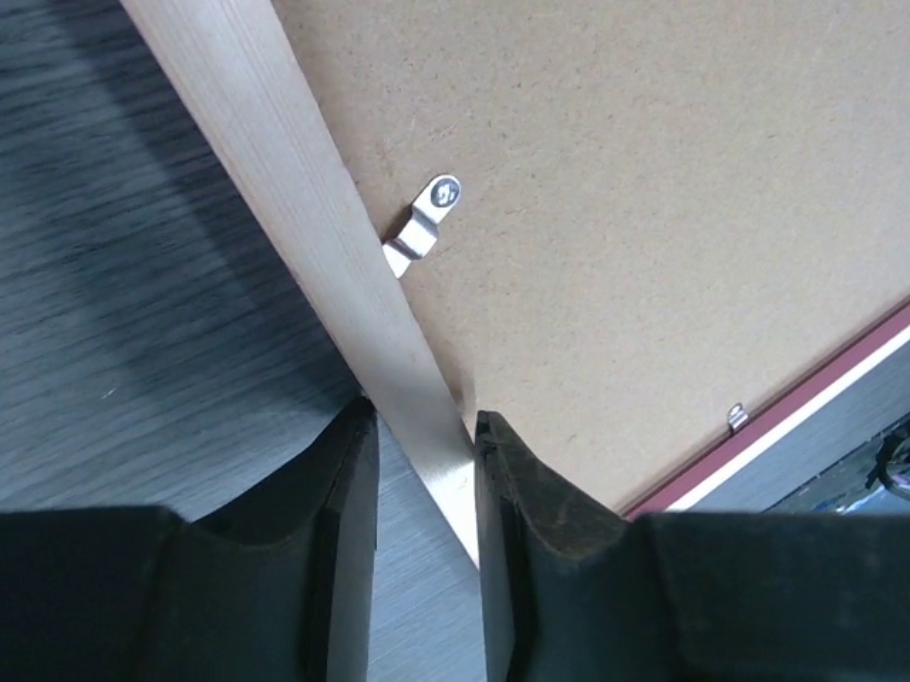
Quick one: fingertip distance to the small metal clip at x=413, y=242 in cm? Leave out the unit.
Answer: 4.7
